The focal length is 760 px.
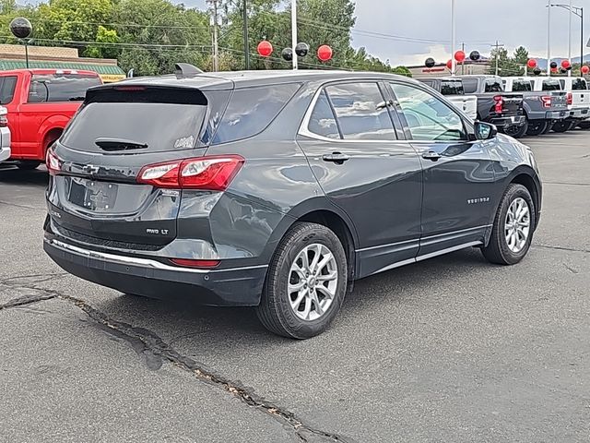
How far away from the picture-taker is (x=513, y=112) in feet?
71.4

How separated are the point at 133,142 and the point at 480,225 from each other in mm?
3187

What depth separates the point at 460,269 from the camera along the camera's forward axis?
267 inches

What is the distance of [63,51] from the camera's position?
58906 mm

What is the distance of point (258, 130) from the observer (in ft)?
15.8

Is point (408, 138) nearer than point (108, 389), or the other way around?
point (108, 389)

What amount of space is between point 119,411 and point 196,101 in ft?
6.26

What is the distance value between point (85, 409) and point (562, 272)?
437cm

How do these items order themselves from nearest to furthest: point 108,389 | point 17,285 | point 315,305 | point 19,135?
point 108,389 < point 315,305 < point 17,285 < point 19,135

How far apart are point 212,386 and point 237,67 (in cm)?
6845

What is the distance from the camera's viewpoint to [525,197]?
22.9ft

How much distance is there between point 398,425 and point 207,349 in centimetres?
153

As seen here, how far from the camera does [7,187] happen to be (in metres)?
12.7

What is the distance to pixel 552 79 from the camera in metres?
26.5

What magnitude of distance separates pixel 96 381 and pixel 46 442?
2.41 feet

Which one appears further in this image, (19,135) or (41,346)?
(19,135)

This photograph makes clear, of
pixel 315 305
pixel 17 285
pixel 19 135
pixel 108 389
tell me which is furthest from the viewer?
pixel 19 135

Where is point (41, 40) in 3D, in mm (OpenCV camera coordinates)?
(-25702, -18332, 77250)

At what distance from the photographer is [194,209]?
14.5 feet

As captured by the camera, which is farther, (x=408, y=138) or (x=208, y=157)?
(x=408, y=138)

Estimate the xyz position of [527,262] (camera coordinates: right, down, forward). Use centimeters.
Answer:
(215, 38, 704)

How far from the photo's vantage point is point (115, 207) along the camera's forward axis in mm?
4656

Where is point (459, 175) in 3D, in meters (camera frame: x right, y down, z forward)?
(1.33, -0.37, 6.18)
